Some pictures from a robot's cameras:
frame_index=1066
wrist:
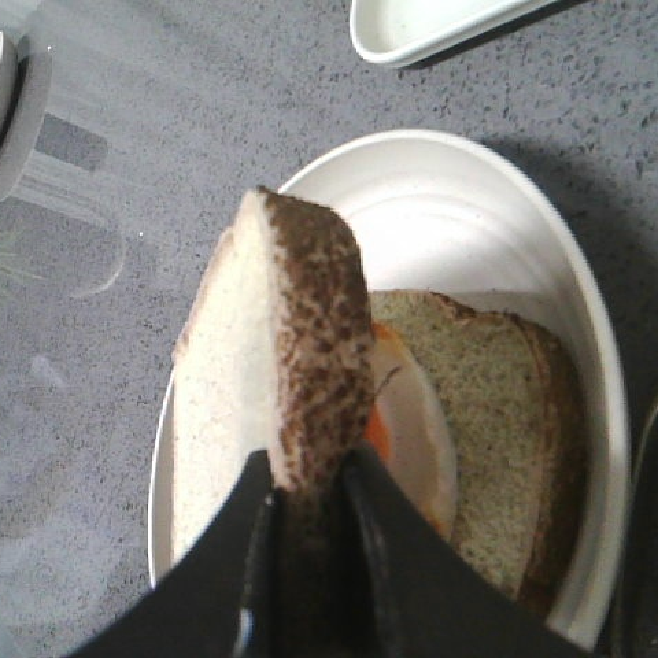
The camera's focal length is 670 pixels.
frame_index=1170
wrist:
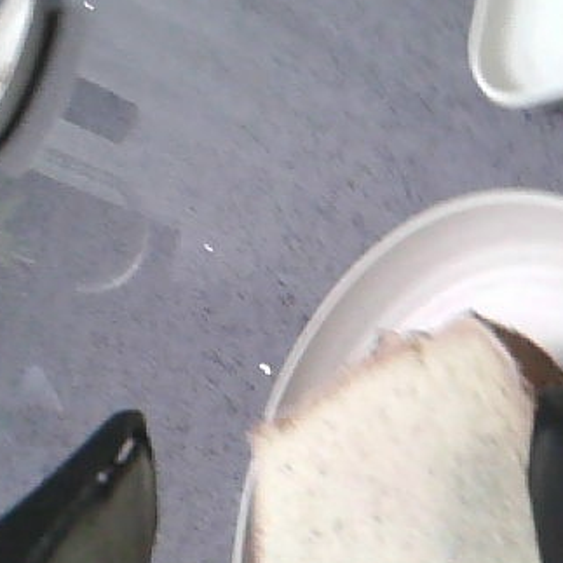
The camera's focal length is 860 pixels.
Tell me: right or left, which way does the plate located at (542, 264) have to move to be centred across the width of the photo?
Left
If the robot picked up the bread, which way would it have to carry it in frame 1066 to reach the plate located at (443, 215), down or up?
Up
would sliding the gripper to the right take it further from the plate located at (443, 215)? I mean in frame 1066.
No
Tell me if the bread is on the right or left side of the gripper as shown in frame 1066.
Right
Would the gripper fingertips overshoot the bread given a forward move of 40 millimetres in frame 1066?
No
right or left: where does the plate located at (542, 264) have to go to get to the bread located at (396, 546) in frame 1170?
Left
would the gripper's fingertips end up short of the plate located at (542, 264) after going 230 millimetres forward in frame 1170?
No
